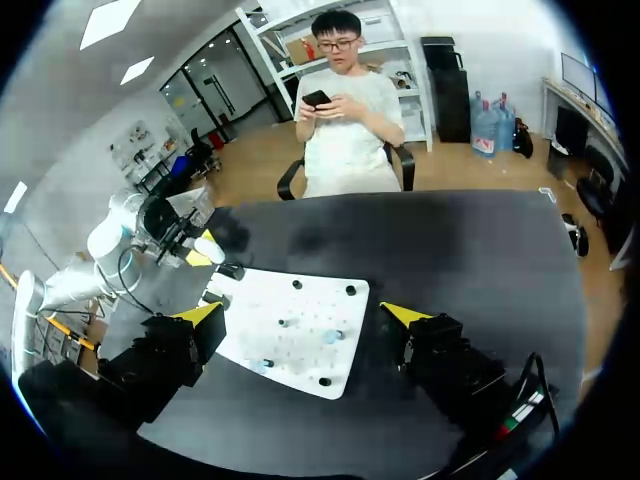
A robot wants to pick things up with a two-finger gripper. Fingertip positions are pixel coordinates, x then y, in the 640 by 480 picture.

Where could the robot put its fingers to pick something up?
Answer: [[325, 394], [327, 369]]

